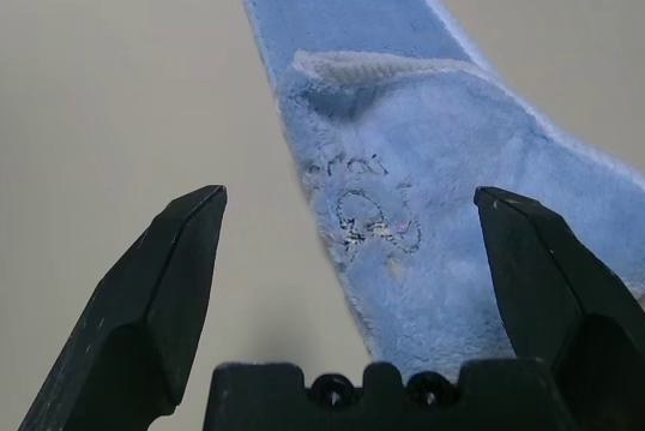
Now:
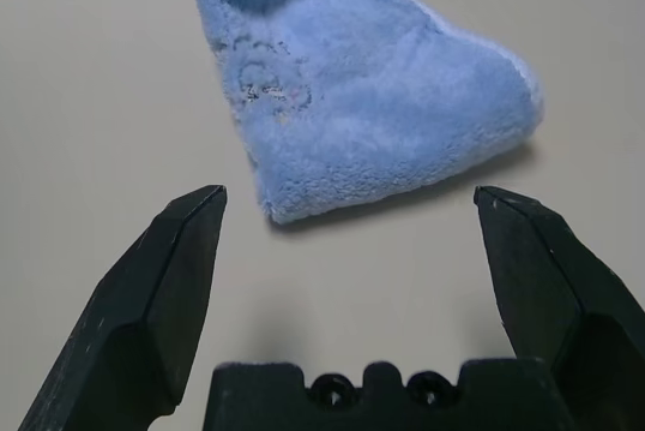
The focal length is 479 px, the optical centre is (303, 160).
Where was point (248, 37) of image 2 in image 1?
[342, 156]
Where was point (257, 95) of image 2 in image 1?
[362, 236]
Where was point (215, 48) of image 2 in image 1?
[304, 168]
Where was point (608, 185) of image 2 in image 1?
out of view
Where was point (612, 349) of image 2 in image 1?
on the gripper
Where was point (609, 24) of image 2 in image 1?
out of view
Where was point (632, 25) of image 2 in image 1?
out of view
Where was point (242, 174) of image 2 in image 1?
[338, 315]
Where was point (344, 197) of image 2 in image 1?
hidden
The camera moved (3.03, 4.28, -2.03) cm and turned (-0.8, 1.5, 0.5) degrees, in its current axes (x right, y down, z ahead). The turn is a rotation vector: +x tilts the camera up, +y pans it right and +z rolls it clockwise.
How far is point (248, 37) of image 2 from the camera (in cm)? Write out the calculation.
Same point in image 1: (342, 156)
Lens distortion: small
Without the rotation = (342, 156) rotated by (0.8, -1.5, -0.5) degrees = (329, 149)
Parallax in y = 149 - 37 = 112 px
Pixels from centre = 149 - 160 = -11 px
Depth = (focal length · move down - pixels from centre · move ahead) / parallax = (479 · 4.28 - (-11) · (-2.03)) / 112 = (2050.12 - 22.33) / 112 = 2027.79 / 112 = 18.1 cm
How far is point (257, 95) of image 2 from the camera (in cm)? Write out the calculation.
Same point in image 1: (362, 236)
Lens distortion: small
Without the rotation = (362, 236) rotated by (0.8, -1.5, -0.5) degrees = (350, 228)
Parallax in y = 228 - 95 = 133 px
Pixels from centre = 228 - 160 = 68 px
Depth = (focal length · move down - pixels from centre · move ahead) / parallax = (479 · 4.28 - 68 · (-2.03)) / 133 = (2050.12 - (-138.04)) / 133 = 2188.16 / 133 = 16.5 cm
